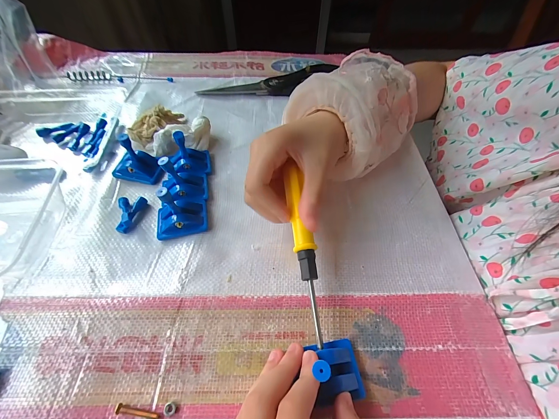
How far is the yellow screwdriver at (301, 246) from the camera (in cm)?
19.5
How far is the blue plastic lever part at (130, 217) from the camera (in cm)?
23.4
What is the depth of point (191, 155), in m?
0.24
